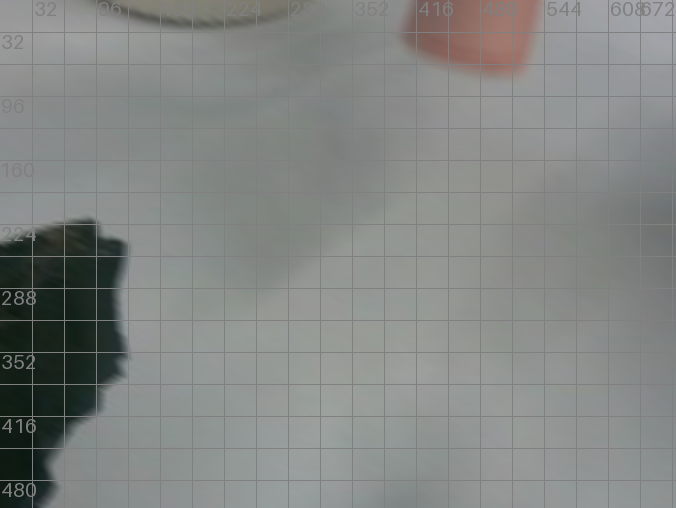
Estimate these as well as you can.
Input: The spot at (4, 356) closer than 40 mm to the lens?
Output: No
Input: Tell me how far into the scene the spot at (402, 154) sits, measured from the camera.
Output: Around 276 mm
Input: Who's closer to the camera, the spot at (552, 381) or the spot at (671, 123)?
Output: The spot at (552, 381)
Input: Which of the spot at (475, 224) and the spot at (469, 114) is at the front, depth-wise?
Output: The spot at (475, 224)
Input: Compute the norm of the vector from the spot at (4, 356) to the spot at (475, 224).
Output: Around 208 mm
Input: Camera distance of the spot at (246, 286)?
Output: Around 214 mm
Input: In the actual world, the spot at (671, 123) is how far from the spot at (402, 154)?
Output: Around 169 mm
